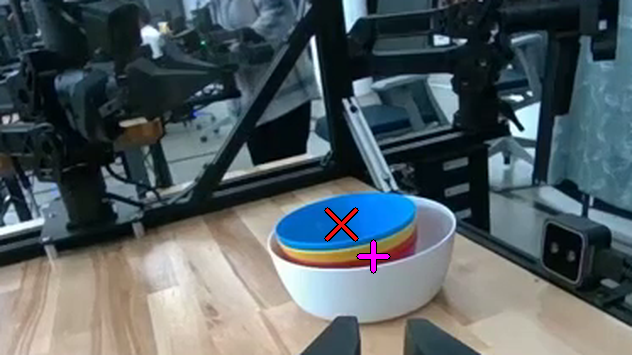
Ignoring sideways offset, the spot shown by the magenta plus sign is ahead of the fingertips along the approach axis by thirty centimetres.
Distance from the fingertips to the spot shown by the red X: forty-one centimetres.
